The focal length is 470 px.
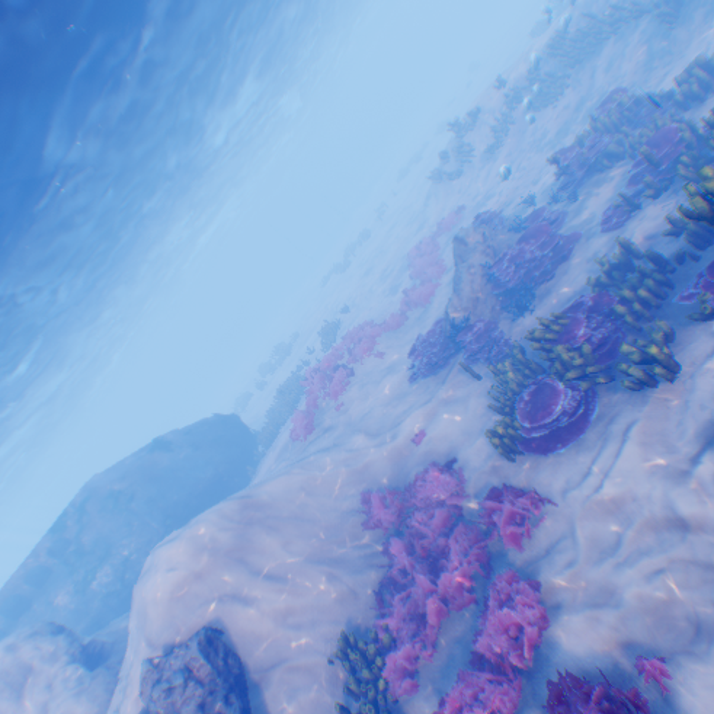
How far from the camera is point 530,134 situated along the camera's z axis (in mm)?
21198

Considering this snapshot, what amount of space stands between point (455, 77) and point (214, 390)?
54.5m

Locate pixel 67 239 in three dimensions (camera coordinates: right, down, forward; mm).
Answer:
(-11684, -4702, 18257)

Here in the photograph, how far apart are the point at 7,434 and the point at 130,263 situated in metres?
14.2

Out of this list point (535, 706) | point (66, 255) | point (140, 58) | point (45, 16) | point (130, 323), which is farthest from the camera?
point (130, 323)

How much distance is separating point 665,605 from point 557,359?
4.66 m

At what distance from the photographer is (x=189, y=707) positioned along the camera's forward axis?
7809mm

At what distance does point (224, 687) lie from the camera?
26.7ft

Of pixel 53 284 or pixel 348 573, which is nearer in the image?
pixel 348 573

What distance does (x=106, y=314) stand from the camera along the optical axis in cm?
3357

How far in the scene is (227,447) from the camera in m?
22.1

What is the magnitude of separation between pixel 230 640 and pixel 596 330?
9.48m

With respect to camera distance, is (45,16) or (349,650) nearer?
(349,650)

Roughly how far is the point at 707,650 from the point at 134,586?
62.5ft

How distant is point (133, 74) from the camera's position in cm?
1485

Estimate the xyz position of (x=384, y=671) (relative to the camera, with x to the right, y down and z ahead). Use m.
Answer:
(0.46, 5.47, 7.85)

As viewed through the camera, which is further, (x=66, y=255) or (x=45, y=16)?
(x=66, y=255)

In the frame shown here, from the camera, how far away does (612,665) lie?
5803 millimetres

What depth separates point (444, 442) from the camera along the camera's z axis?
11.6 metres

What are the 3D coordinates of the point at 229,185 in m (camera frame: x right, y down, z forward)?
(-12.68, -16.68, 45.78)

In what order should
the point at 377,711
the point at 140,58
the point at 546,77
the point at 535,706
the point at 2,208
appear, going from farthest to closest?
1. the point at 546,77
2. the point at 140,58
3. the point at 2,208
4. the point at 377,711
5. the point at 535,706

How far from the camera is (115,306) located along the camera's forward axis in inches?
1352

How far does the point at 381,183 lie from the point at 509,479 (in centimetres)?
5347
